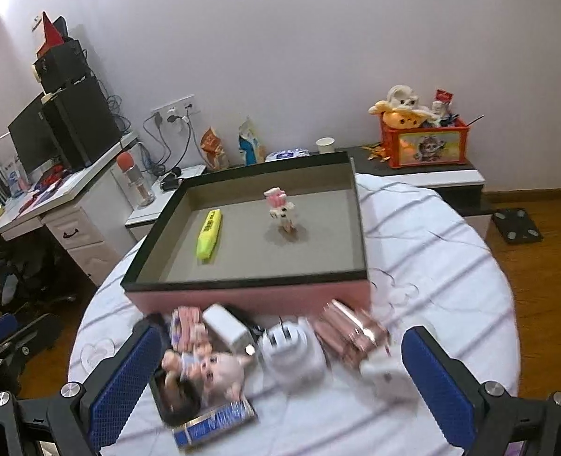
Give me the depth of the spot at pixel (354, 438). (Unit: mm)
Approx. 174 mm.

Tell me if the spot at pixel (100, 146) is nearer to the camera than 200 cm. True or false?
True.

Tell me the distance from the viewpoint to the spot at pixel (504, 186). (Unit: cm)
Approx. 121.3 cm.

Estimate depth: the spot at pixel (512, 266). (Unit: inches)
Approx. 38.0 in.

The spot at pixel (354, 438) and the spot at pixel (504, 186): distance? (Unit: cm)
Approx. 161.3 cm.

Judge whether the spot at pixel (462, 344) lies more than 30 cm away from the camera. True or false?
False.

